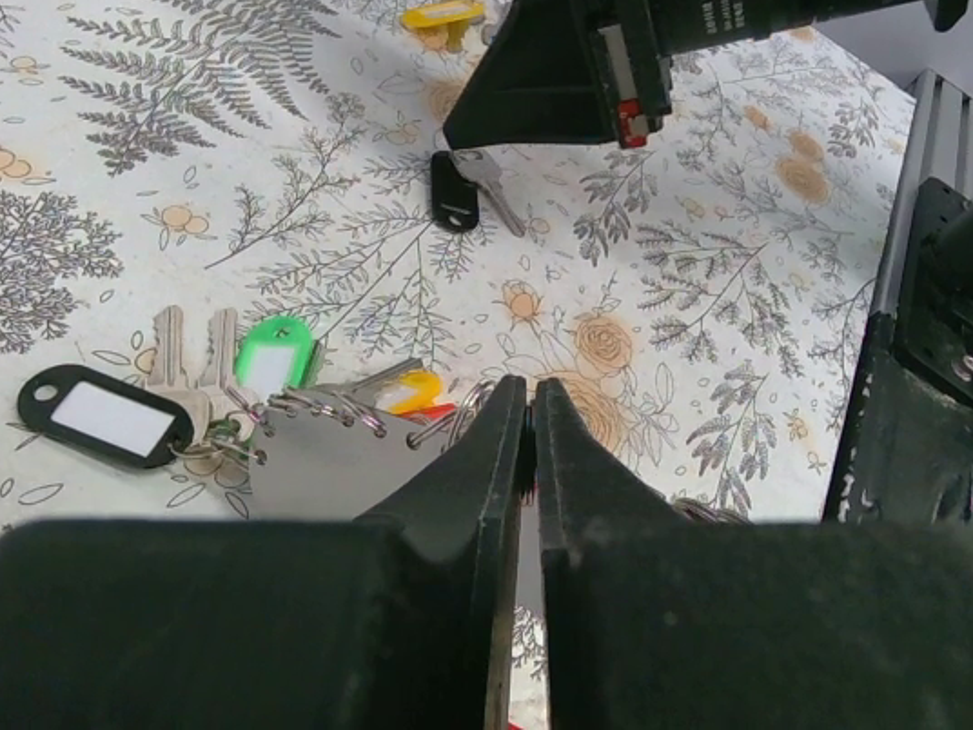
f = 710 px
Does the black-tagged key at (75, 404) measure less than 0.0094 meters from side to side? No.
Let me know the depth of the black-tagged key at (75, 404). Around 0.202 meters.
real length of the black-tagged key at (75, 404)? Around 0.047 meters.
